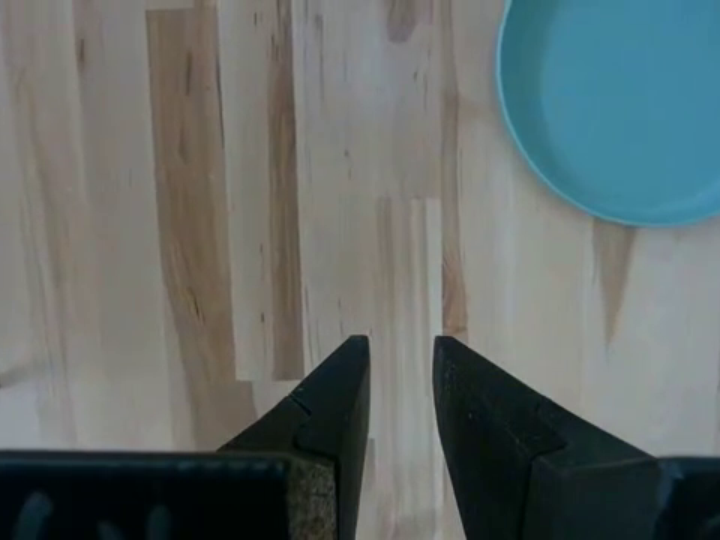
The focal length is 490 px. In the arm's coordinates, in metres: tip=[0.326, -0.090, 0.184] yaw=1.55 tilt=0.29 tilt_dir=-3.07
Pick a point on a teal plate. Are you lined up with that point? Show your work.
Teal plate: at (665, 92)
Where the gripper would land: (389, 286)
Offset right in the image ≈ 0.168 m
Offset up in the image ≈ 0.119 m
Image right, in the arm's axes = (cos(yaw), sin(yaw)) = (cos(1.55), sin(1.55)) = (0.021, 1.000)
Image up, in the arm's axes = (-sin(yaw), cos(yaw)) = (-1.000, 0.021)
Move = offset right * image right + offset up * image up = 0.168 * (0.021, 1.000) + 0.119 * (-1.000, 0.021) = (-0.115, 0.170) m
New position = tip + move = (0.326, -0.090) + (-0.115, 0.170) = (0.211, 0.080) m
Length of the move = sqrt((-0.115)^2 + 0.170^2) = 0.205 m
Lined up (within 0.02 m)? 0.205 >= 0.02, so no
